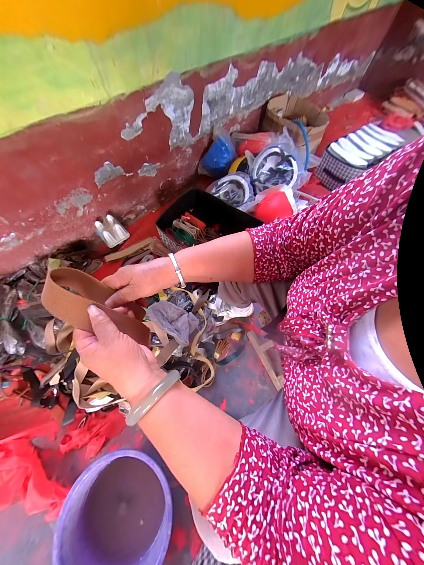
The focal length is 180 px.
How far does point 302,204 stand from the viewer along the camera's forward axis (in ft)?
3.36

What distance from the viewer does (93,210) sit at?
2.855ft

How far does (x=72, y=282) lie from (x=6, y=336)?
672 mm

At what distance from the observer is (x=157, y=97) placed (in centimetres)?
75.2

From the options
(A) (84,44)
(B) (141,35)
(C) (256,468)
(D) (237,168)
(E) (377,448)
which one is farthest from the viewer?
(D) (237,168)

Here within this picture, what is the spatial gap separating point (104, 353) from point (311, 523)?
9.72 inches

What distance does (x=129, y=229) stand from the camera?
101.5cm

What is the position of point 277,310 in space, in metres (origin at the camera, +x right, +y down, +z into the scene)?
(0.159, 0.069, 0.444)

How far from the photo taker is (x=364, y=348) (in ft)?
0.65

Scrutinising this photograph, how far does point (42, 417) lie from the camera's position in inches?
25.75

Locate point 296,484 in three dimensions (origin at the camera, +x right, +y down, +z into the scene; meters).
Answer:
(0.085, 0.202, 0.182)

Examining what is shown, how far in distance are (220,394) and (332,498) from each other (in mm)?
597

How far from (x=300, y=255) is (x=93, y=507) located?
88.4 centimetres

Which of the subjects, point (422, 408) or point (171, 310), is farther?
point (171, 310)

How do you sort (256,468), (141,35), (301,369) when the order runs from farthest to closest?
(141,35) > (301,369) > (256,468)

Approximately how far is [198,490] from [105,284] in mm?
273

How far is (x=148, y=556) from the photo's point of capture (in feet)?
1.57

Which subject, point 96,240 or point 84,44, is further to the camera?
point 96,240

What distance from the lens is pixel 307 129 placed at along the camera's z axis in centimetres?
103.4

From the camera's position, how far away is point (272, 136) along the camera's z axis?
105.2 centimetres

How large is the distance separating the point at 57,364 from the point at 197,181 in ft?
3.83

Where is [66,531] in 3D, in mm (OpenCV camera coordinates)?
(-388, 662, 484)

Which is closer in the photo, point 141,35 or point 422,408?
point 422,408
